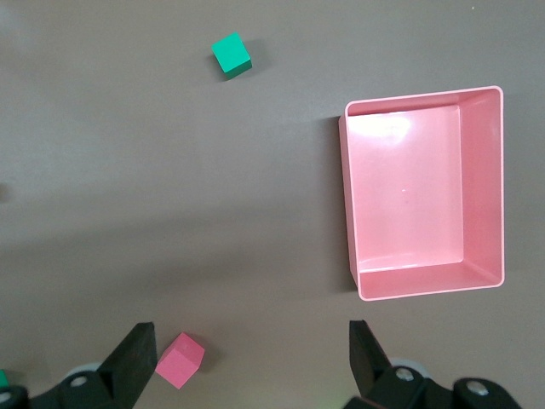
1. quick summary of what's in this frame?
A gripper's two black fingers reach in at the bottom over a plain grey surface that has an empty pink bin and a few small green and pink blocks on it.
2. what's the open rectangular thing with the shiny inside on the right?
An empty pink plastic bin.
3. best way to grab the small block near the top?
Pinch it gently by opposite sides.
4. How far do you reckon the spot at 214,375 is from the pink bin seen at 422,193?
Approx. 55.0 centimetres
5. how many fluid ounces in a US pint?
A US pint is 16 US fluid ounces.
